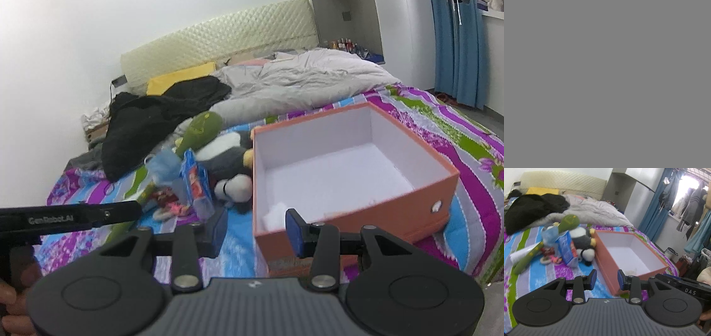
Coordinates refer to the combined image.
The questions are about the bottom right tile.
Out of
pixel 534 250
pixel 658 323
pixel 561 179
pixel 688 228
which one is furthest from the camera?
pixel 688 228

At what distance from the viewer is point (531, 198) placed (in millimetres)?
477

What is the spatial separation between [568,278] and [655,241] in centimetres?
252.3

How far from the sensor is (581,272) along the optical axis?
0.409m

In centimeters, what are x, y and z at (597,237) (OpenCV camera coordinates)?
(-4.9, -5.9, 48.9)

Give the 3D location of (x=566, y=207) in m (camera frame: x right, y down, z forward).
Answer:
(-0.408, -0.416, 0.836)

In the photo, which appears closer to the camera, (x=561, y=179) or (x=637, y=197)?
(x=561, y=179)

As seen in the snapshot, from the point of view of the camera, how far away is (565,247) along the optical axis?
388mm

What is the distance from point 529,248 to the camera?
1.108 ft

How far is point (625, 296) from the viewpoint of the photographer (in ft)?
1.211

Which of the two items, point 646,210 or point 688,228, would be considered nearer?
point 688,228

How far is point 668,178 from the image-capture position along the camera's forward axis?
129.2 cm

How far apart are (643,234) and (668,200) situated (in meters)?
0.821

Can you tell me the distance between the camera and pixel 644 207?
2.191 meters

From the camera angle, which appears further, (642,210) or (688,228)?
(642,210)

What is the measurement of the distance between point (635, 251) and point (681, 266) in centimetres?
133.3

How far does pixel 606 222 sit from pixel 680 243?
77.29 inches

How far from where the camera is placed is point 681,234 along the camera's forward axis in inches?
68.16

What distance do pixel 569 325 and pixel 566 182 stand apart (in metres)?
2.044

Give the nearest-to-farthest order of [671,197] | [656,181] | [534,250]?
[534,250], [671,197], [656,181]

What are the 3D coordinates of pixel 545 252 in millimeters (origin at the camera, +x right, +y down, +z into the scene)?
(-275, 13, 370)

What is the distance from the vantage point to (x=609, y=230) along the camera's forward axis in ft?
2.685

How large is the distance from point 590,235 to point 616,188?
6.577 ft
